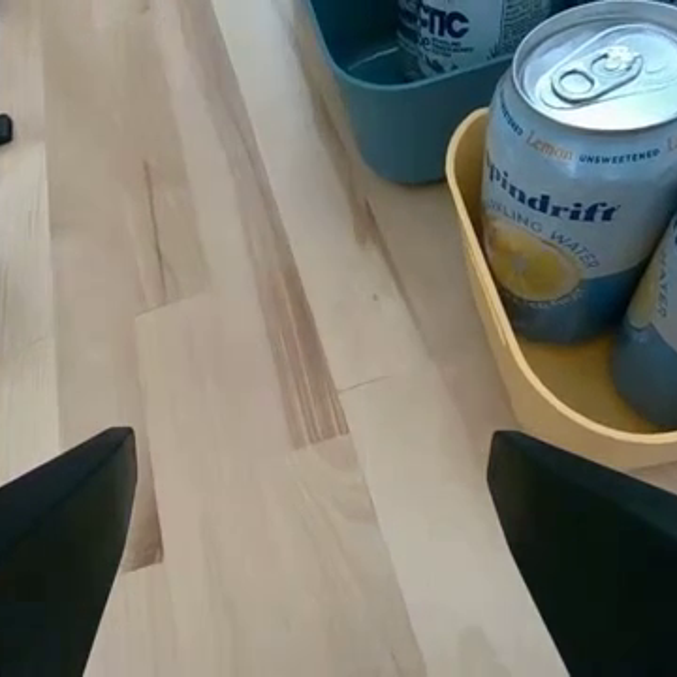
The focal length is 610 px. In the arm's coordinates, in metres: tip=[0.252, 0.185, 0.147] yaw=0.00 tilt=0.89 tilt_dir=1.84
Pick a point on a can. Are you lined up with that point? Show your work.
Can: at (608, 96)
Spot straight below the gripper: (404, 566)
Gap right in the picture ~ 0.081 m
Gap up in the picture ~ 0.109 m
Picture right, in the arm's axes = (cos(yaw), sin(yaw)) = (cos(0.00), sin(0.00)) = (1.000, 0.000)
Picture up, in the arm's axes = (-sin(yaw), cos(yaw)) = (0.000, 1.000)
Move = gap right * picture right + gap up * picture up = 0.081 * (1.000, 0.000) + 0.109 * (0.000, 1.000) = (0.081, 0.109) m
Goal = tip + move = (0.252, 0.185) + (0.081, 0.109) = (0.333, 0.294) m
Distance to move = sqrt(0.081**2 + 0.109**2) = 0.136 m
Lined up (within 0.02 m)? 0.136 >= 0.02, so no
